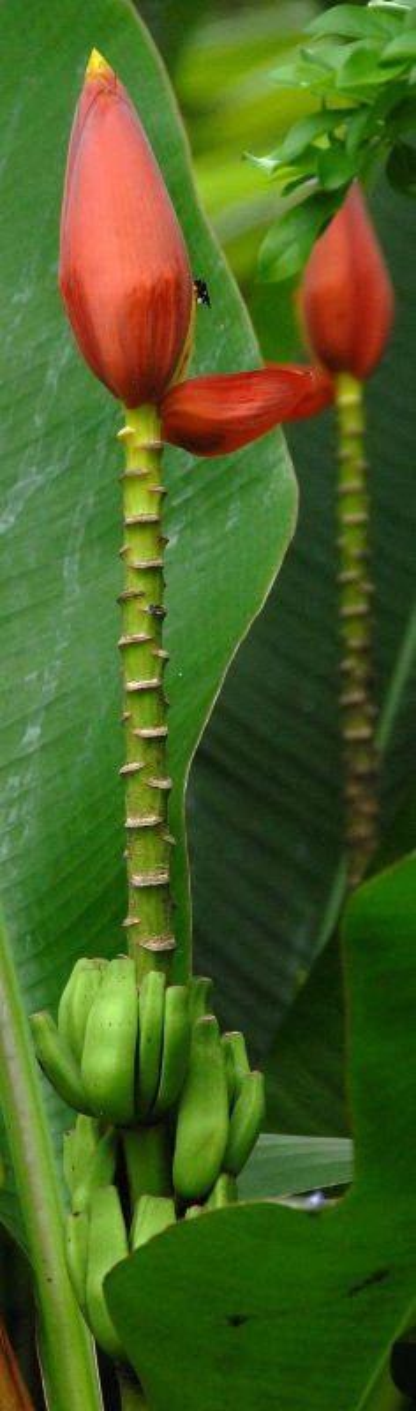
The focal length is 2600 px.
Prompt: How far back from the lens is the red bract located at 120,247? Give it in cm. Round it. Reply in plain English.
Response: In this image, the depth of the red bract located at 120,247 is roughly 92cm.

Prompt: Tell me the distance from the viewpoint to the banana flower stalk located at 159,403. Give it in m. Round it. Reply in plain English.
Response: The banana flower stalk located at 159,403 sits 0.95m from the camera.

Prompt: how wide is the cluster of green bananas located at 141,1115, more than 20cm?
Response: No.

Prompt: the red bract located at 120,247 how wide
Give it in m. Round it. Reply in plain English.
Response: From the image, the width of the red bract located at 120,247 is estimated at 0.04m.

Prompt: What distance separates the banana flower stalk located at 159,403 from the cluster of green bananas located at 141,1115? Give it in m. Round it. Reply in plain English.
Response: The estimated distance from the cluster of green bananas located at 141,1115 to the banana flower stalk located at 159,403 is 0.26m.

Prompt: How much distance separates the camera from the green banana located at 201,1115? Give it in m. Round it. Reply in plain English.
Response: The z-distance from the camera to the green banana located at 201,1115 is 0.96m.

